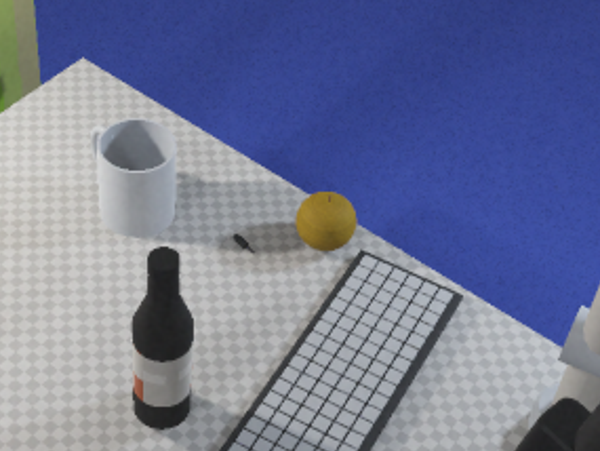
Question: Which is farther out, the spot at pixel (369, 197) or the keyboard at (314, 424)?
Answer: spot at pixel (369, 197)

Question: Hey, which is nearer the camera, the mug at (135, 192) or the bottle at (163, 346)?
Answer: bottle

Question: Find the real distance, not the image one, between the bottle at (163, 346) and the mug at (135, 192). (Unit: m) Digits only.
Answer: 0.28

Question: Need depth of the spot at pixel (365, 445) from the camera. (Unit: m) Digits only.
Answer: 1.30

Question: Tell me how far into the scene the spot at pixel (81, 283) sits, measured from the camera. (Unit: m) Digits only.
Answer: 1.43

